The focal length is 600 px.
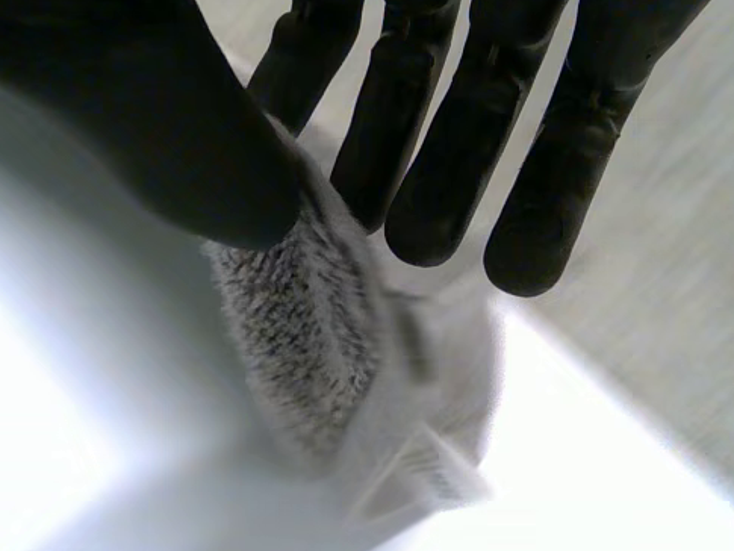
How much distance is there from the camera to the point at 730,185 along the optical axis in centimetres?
51.8

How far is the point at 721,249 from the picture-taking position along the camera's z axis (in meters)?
0.53

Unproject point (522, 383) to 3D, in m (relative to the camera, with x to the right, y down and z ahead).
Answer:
(0.126, 0.088, 0.491)

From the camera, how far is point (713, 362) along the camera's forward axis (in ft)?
1.77

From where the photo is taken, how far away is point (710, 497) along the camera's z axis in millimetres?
517

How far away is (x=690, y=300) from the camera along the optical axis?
543 millimetres

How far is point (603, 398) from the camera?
54.8 cm

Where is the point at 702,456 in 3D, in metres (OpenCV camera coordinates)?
(0.304, 0.164, 0.551)

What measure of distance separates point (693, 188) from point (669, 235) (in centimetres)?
4.5

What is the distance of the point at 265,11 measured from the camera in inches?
29.19

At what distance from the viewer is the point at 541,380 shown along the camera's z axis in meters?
0.51

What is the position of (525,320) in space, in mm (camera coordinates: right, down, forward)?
(155, 44, 594)

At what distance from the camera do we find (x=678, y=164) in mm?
535
